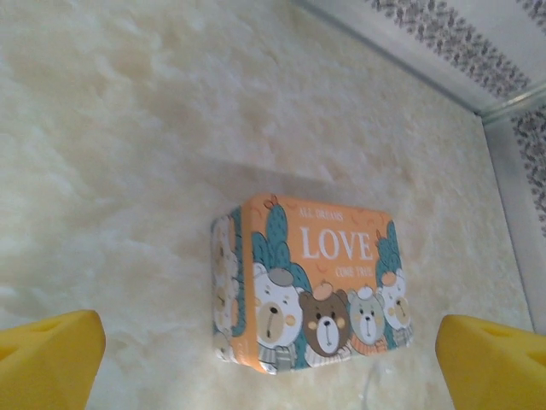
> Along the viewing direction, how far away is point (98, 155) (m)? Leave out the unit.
0.269
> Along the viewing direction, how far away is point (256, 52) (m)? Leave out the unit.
0.405
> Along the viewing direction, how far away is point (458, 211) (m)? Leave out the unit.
0.586
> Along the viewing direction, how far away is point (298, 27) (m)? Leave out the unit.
0.466
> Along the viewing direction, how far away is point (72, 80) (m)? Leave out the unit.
0.272
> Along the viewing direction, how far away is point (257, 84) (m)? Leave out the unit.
0.391
